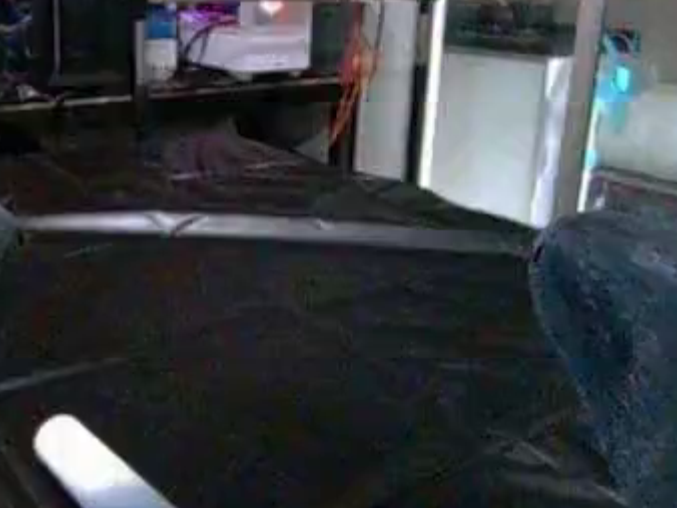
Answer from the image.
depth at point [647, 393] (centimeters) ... 9
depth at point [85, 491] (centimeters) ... 34
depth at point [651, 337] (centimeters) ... 8
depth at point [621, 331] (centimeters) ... 9
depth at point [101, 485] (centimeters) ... 33
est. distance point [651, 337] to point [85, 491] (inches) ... 12
